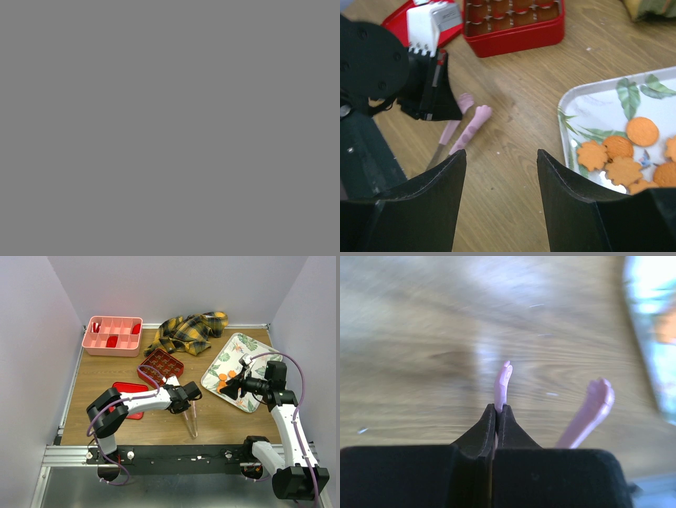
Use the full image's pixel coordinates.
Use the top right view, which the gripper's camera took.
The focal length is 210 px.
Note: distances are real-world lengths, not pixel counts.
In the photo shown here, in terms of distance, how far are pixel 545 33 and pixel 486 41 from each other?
10.6 cm

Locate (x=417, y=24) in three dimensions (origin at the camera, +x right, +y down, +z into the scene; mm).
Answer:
(-114, -129, 255)

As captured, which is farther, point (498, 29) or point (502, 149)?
point (498, 29)

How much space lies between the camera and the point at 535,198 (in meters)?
0.318

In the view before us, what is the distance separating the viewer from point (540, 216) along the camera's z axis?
31.0 cm

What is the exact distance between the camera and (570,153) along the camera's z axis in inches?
12.39

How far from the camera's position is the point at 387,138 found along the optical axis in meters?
0.423

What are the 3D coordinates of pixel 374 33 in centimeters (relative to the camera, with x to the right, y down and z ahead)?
(-10.1, -6.9, 15.2)

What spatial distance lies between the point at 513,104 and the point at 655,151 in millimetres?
229

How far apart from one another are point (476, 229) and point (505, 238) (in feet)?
0.164

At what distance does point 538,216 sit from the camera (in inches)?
12.19

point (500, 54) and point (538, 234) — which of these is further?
point (500, 54)

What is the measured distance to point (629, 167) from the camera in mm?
277

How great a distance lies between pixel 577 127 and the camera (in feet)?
1.072

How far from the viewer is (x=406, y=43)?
1.587 ft

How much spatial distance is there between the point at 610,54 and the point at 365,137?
0.513m

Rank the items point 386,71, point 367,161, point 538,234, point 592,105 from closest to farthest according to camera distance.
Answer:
point 386,71 < point 538,234 < point 592,105 < point 367,161
